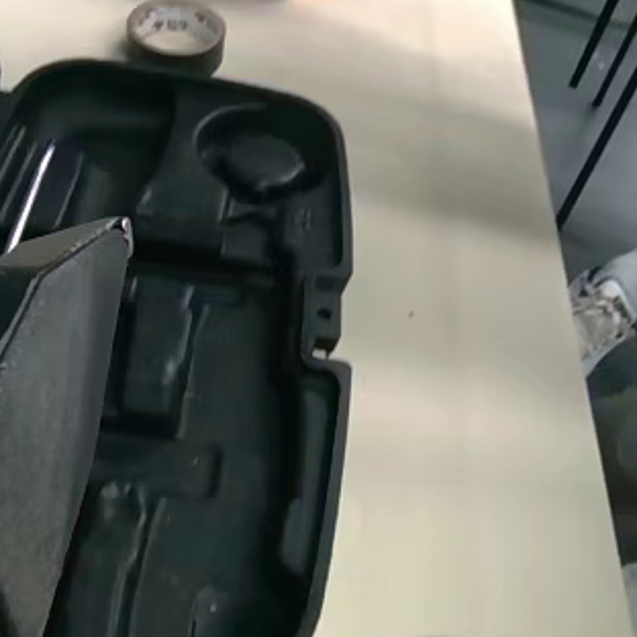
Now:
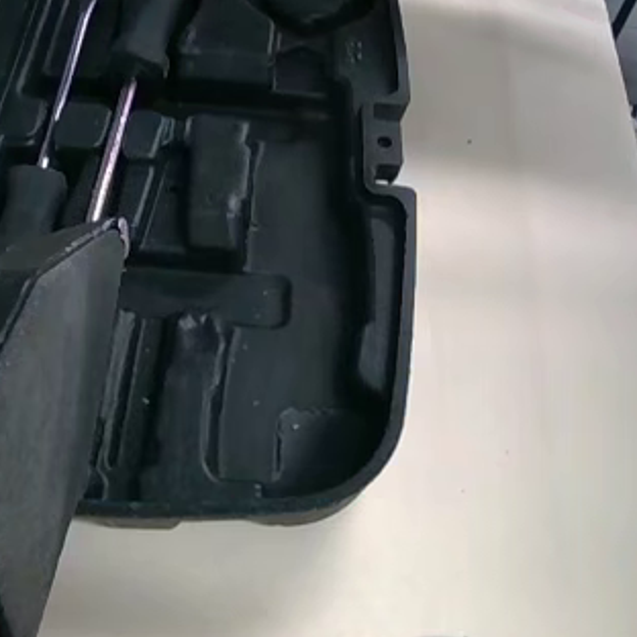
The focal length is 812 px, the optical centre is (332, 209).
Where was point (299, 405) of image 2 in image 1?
[218, 584]
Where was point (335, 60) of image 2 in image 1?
[284, 229]
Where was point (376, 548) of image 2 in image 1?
out of view
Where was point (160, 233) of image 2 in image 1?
hidden
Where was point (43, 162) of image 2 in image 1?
out of view
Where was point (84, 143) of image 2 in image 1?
hidden
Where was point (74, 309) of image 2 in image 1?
on the gripper
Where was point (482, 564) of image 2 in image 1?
out of view
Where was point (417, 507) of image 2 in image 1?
out of view
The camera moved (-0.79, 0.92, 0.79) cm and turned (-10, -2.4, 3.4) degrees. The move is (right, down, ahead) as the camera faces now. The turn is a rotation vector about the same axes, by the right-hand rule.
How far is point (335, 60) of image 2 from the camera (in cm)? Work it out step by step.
In image 1: (284, 229)
Lens distortion: small
Without the rotation = (284, 229) rotated by (10, 2.4, -3.4) degrees = (315, 88)
Shift in y = 88 − 60 = 28 px
Pixels from centre = 88 − 209 = -121 px
Depth = (focal length × move down − pixels from centre × move ahead) ÷ shift = (812 × 0.92 − (-121) × 0.79) ÷ 28 = (747.04 − (-95.59)) ÷ 28 = 842.63 ÷ 28 = 30.1 cm
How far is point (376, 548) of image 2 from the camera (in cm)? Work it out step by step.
In image 1: out of view, so can't triangulate
Estimated depth ≈ 22.1 cm
